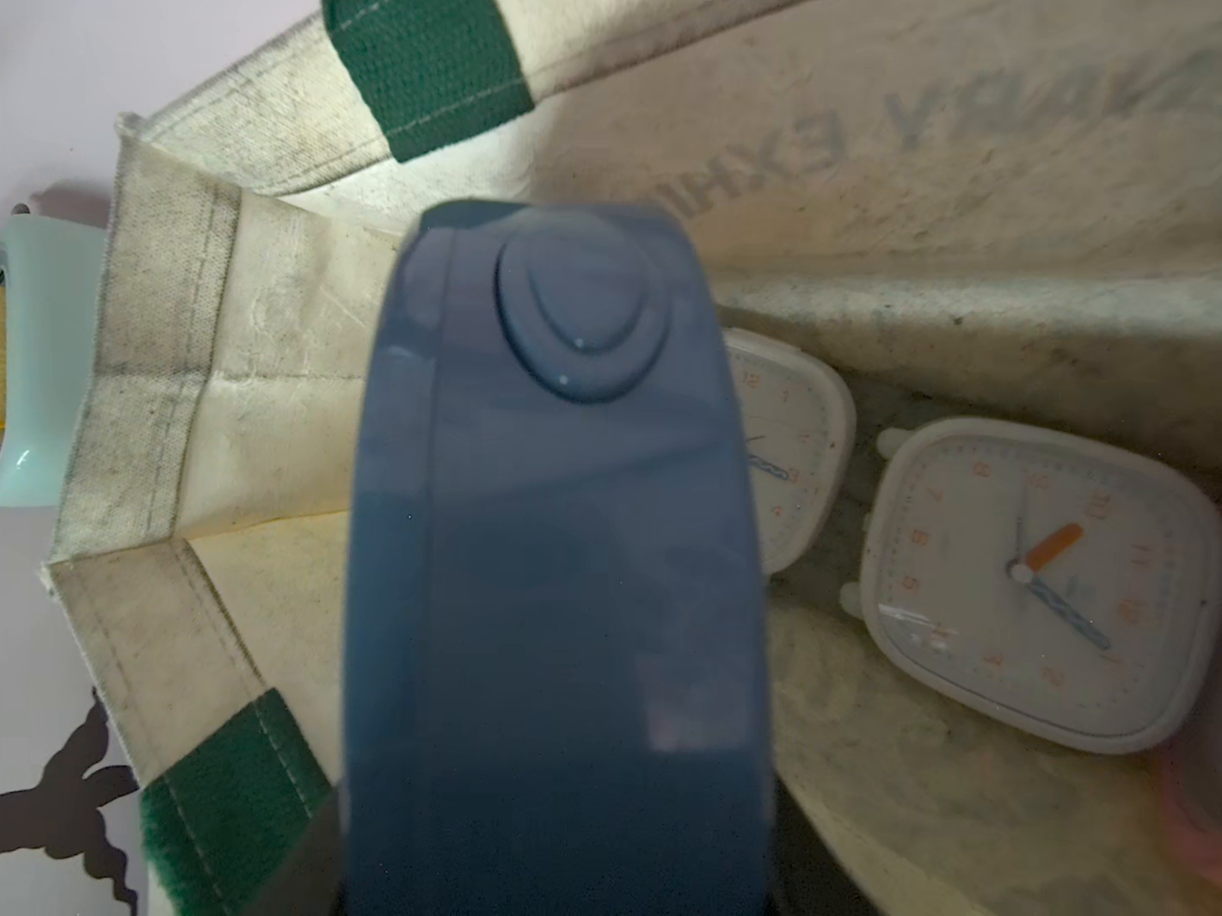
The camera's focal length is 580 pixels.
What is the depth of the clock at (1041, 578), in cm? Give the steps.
True span ≈ 9.1 cm
Edges: (994, 716), (1090, 440)
Span in pixels = √((1090 - 994)² + (716 - 440)²) = 292 px
Depth = focal length · true span / span in pixels = 580 · 9.1 / 292 = 18.1 cm
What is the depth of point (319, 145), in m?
0.145
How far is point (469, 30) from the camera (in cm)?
11.5
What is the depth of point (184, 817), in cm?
13.7
